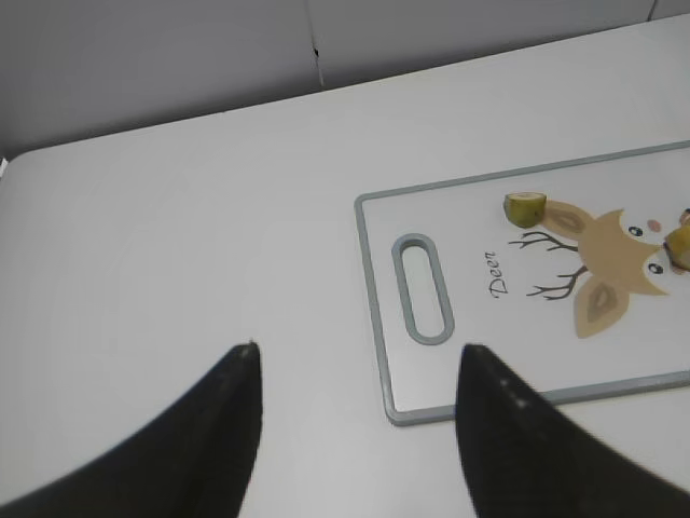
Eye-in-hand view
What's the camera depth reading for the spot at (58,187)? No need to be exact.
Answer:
The spot at (58,187) sits about 61 centimeters away.
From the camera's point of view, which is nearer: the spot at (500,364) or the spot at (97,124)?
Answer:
The spot at (500,364) is closer.
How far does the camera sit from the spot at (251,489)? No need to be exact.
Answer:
That's 40 centimeters.
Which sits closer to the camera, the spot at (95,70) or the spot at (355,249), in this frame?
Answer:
The spot at (355,249), by the look of it.
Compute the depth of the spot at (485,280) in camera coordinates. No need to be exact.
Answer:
Depth: 46 centimeters.
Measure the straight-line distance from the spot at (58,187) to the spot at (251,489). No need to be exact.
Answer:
My estimate is 42 centimeters.
